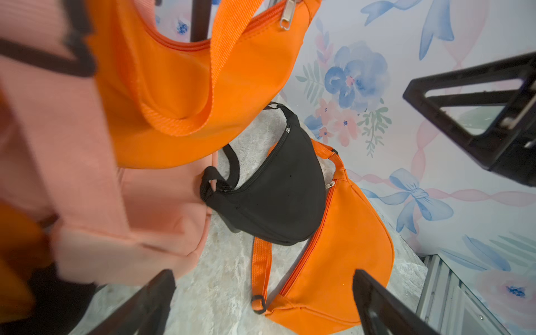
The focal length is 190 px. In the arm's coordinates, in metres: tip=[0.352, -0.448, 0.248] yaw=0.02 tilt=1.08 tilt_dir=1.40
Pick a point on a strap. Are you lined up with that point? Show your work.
Strap: at (235, 13)
Spot straight below the gripper: (211, 293)
Offset right in the picture ≈ -0.037 m (as if seen from straight overhead; perspective puts the point's pixel right of the landing spot)
Offset up in the picture ≈ 0.142 m
Picture right, in the arm's axes = (cos(yaw), sin(yaw)) = (cos(0.02), sin(0.02)) = (1.000, 0.020)
Picture up, in the arm's axes = (-sin(yaw), cos(yaw)) = (-0.020, 1.000)
Move = offset right * picture right + offset up * picture up = -0.037 * (1.000, 0.020) + 0.142 * (-0.020, 1.000) = (-0.040, 0.141) m
Target = tip + move = (0.352, -0.448) + (-0.040, 0.141) = (0.312, -0.307) m
Length of the move = sqrt((-0.040)^2 + 0.141^2) = 0.147 m
Lined up (within 0.02 m)? 0.147 >= 0.02, so no
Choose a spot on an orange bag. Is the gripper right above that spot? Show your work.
Orange bag: at (350, 243)
Spot straight below the gripper: (211, 293)
Offset right in the picture ≈ 0.257 m
Offset up in the picture ≈ 0.081 m
Picture right, in the arm's axes = (cos(yaw), sin(yaw)) = (cos(0.02), sin(0.02)) = (1.000, 0.020)
Picture up, in the arm's axes = (-sin(yaw), cos(yaw)) = (-0.020, 1.000)
Move = offset right * picture right + offset up * picture up = 0.257 * (1.000, 0.020) + 0.081 * (-0.020, 1.000) = (0.255, 0.086) m
Target = tip + move = (0.352, -0.448) + (0.255, 0.086) = (0.607, -0.362) m
Length of the move = sqrt(0.255^2 + 0.086^2) = 0.269 m
Lined up (within 0.02 m)? 0.269 >= 0.02, so no
